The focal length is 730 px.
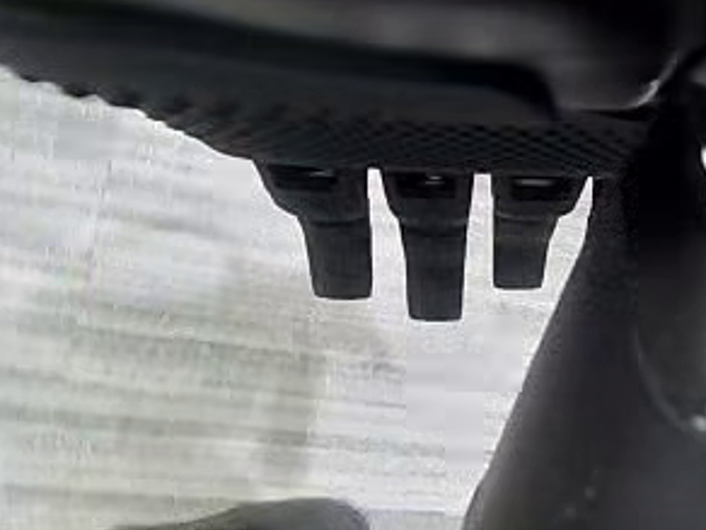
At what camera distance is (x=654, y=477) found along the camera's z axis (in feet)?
0.225

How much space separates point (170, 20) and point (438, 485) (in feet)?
1.947

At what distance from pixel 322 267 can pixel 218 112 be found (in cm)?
10.6

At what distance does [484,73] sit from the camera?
0.066 meters

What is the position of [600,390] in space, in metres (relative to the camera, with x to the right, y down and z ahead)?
(0.026, 0.013, 0.073)

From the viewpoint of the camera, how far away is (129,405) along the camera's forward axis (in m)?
0.604

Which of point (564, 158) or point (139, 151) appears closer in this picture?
point (564, 158)

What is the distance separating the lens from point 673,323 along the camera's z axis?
65 millimetres

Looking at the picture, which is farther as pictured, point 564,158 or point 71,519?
point 71,519

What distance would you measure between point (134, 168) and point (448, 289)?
0.459 meters

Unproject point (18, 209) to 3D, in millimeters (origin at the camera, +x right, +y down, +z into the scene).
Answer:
(-242, -40, 620)

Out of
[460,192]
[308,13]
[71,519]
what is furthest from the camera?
[71,519]

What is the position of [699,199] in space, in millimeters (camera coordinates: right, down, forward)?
(32, -6, 63)

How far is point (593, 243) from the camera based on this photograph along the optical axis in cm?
7.9

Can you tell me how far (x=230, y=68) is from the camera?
7.1cm

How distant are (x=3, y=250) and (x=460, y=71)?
0.607 meters

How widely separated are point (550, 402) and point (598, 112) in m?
0.034

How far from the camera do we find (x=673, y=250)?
2.57 inches

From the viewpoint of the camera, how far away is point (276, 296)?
62.8 cm

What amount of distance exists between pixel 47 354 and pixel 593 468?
58.7 centimetres

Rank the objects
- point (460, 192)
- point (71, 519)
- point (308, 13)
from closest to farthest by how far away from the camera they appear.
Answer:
point (308, 13), point (460, 192), point (71, 519)

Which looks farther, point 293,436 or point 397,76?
point 293,436

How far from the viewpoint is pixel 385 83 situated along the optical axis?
69 mm
